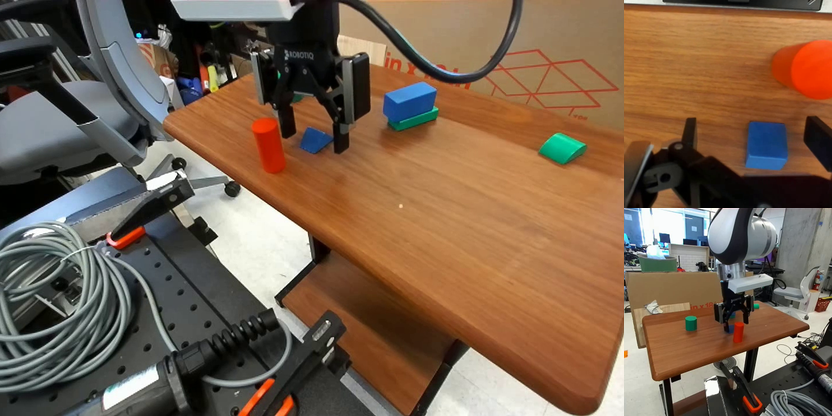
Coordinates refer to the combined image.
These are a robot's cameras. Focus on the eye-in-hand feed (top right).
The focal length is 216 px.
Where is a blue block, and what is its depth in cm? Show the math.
Position in the image: (766, 143)
Endpoints: (766, 169), (769, 122)
Apparent span = sqrt((769 - 766)**2 + (169 - 122)**2) = 47 px
Physical span ~ 3.7 cm
Depth = focal length * physical span / apparent span = 216 * 3.7 / 47 = 17.0 cm
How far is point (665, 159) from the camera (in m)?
0.114
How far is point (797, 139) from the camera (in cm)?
17.6
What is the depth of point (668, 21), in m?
0.170
